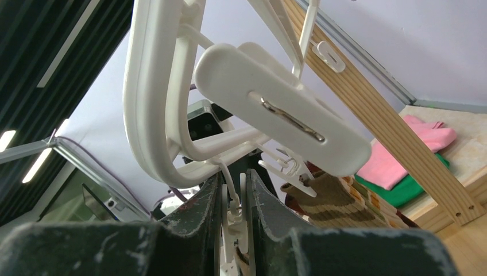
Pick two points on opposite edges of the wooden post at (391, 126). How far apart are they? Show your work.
True span: about 4.7 cm
Opposite edges: (377, 139), (401, 118)
Apparent span = sqrt((401 - 377)^2 + (139 - 118)^2) = 32 px
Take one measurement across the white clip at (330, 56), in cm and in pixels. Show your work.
True span: about 5.7 cm
Opposite edges: (316, 43), (344, 69)
Apparent span = sqrt((344 - 316)^2 + (69 - 43)^2) = 38 px
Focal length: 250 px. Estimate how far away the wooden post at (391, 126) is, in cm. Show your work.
Distance from the camera = focal length * true span / apparent span = 250 * 4.7 / 32 = 36.7 cm
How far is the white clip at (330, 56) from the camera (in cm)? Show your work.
Distance from the camera = focal length * true span / apparent span = 250 * 5.7 / 38 = 37.5 cm
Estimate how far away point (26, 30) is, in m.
2.197
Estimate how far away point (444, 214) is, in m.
0.428
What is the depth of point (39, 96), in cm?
269.6
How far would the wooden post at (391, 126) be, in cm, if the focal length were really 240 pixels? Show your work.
Distance from the camera = focal length * true span / apparent span = 240 * 4.7 / 32 = 35.2 cm
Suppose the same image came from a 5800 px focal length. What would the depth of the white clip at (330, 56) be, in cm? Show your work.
Distance from the camera = focal length * true span / apparent span = 5800 * 5.7 / 38 = 870.0 cm
